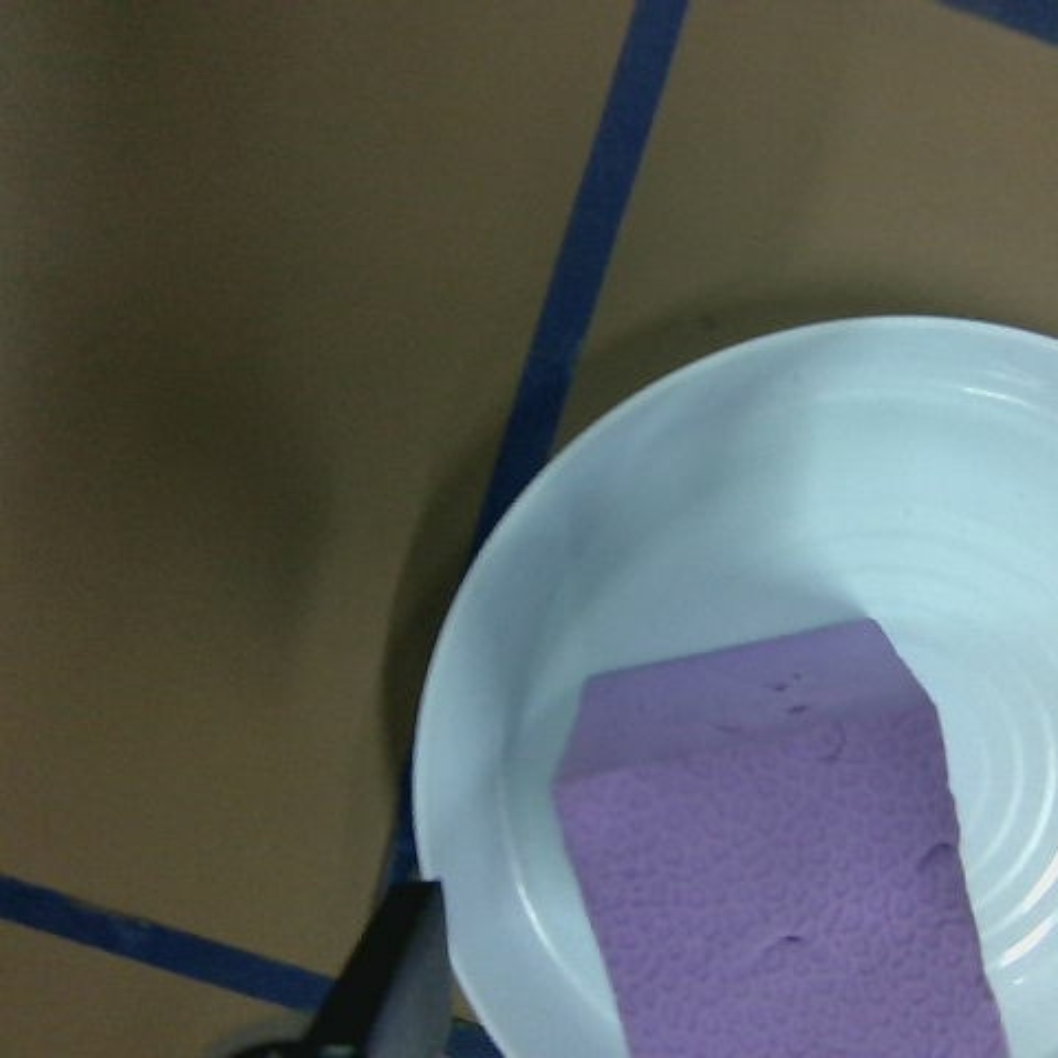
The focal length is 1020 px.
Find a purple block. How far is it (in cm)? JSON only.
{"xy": [770, 862], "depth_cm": 16.1}
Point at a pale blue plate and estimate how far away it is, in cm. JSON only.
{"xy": [1043, 552], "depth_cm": 21.2}
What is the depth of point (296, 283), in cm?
21.6
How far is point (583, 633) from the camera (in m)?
0.21
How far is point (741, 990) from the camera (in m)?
0.16
